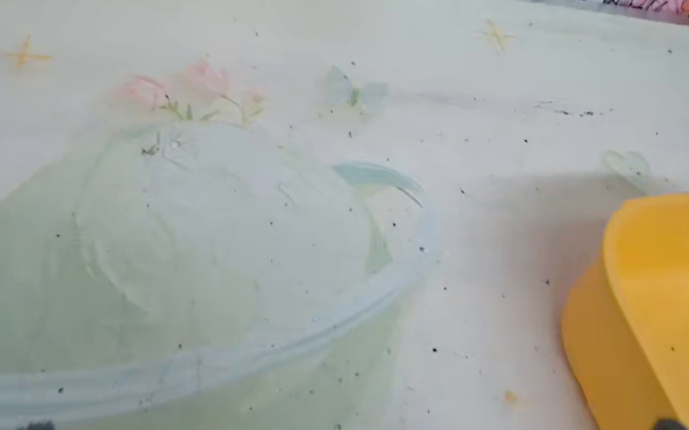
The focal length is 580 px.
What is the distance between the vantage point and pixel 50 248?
265 millimetres

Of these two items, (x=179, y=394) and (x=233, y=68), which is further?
(x=233, y=68)

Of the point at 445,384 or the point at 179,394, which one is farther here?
the point at 445,384

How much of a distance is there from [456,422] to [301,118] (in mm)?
174

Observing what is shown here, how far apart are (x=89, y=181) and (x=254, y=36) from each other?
14.4 cm

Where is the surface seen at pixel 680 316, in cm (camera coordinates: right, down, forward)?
(18.5, 5.1, 32.7)

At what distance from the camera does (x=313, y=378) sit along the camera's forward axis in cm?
26.3

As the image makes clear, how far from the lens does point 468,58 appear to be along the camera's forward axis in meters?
0.422

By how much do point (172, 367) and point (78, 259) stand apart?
0.063 m

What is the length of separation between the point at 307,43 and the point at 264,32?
29mm

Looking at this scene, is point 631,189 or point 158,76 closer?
point 158,76

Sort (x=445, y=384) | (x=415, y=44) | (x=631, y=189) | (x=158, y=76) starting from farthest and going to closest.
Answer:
(x=415, y=44)
(x=631, y=189)
(x=158, y=76)
(x=445, y=384)

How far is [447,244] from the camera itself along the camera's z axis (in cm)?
31.7

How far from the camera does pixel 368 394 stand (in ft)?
0.867

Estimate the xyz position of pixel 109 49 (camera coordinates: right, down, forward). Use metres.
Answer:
(-0.138, -0.092, 0.340)

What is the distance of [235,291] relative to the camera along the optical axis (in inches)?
10.81

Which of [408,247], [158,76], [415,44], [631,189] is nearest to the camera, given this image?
[408,247]

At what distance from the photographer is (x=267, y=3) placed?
39.6cm

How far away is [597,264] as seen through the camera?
0.261 meters

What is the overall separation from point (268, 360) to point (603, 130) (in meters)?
0.286

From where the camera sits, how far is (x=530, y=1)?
49.4 cm

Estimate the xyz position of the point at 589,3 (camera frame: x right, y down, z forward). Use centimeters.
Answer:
(22.7, -18.4, 51.6)

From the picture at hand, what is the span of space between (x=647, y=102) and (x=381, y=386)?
0.320m
